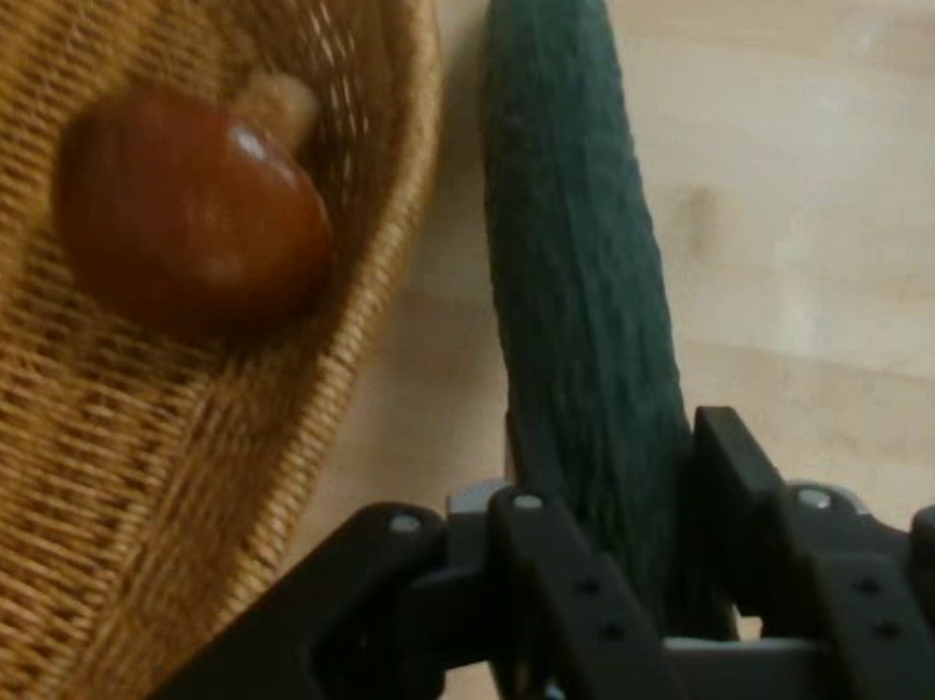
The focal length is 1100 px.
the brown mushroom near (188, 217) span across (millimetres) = 66
